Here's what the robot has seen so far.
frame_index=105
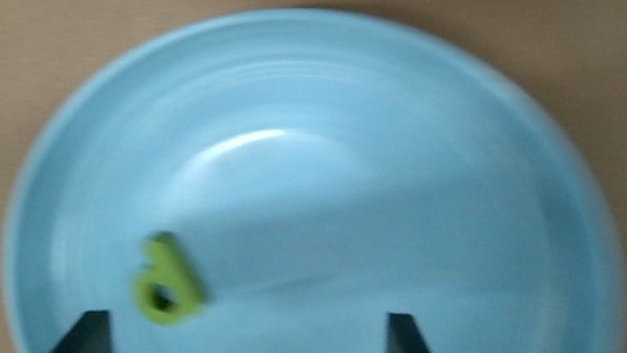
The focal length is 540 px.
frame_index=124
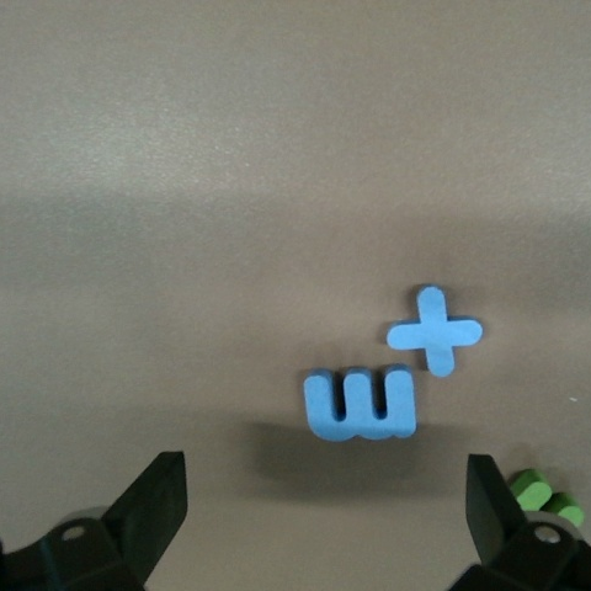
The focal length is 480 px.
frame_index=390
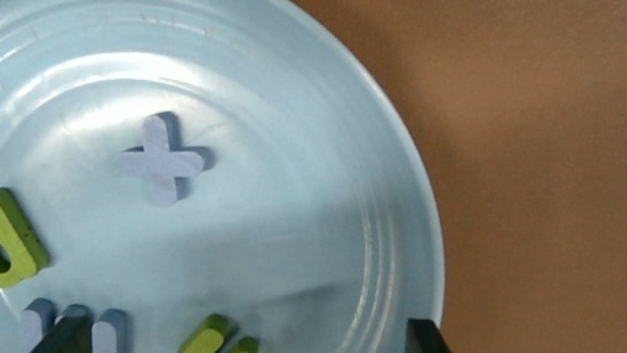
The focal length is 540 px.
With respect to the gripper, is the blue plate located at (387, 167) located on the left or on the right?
right

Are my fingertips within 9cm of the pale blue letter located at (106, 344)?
Yep.

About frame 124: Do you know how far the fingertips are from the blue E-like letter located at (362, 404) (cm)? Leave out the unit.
3.1

